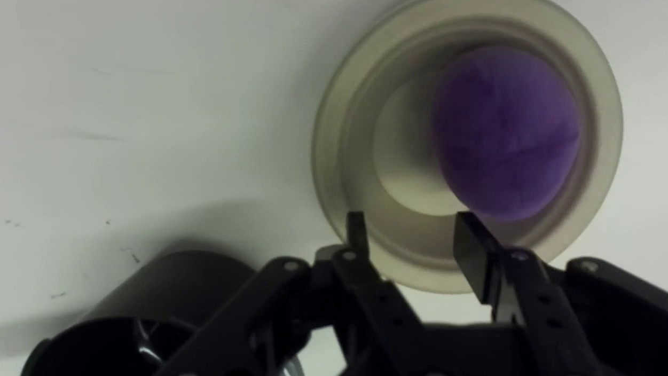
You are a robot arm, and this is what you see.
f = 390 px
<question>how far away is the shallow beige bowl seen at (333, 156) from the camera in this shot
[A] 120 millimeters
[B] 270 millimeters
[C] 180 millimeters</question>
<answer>[C]</answer>
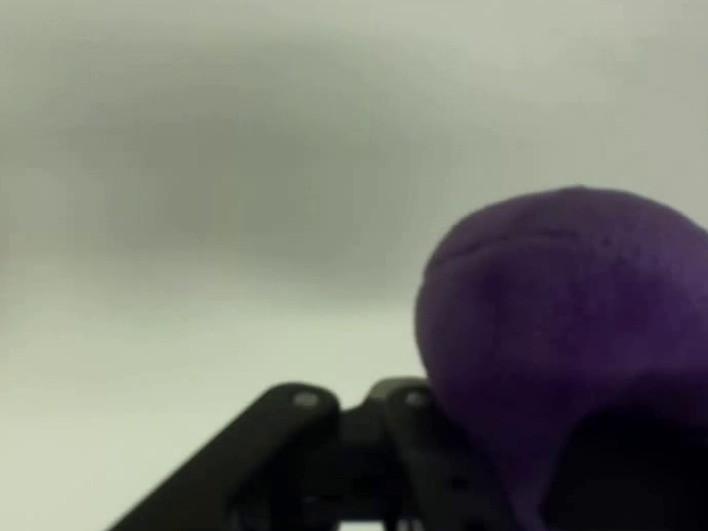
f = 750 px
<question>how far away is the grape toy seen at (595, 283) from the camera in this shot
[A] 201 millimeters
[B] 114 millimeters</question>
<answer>[B]</answer>
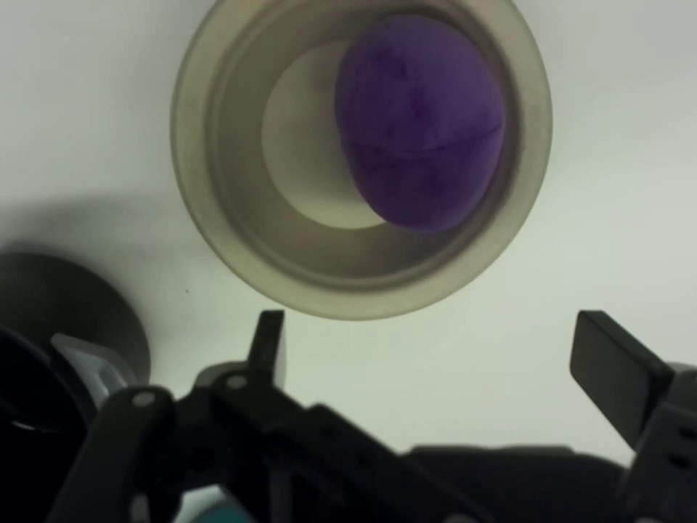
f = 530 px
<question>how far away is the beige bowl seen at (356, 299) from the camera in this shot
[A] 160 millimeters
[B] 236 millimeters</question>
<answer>[B]</answer>
